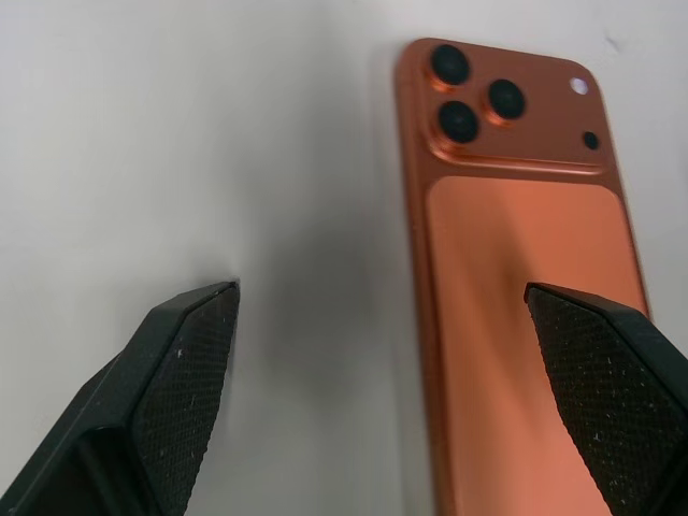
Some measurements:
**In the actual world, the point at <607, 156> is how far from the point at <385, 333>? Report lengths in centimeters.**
9.4 centimetres

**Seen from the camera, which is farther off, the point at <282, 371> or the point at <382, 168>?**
the point at <382, 168>

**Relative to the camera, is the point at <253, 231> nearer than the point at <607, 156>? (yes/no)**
yes

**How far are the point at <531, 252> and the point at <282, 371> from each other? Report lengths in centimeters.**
7.5 centimetres

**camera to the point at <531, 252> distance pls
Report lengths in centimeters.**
11.8 centimetres

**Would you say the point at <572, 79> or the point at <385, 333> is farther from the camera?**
the point at <572, 79>

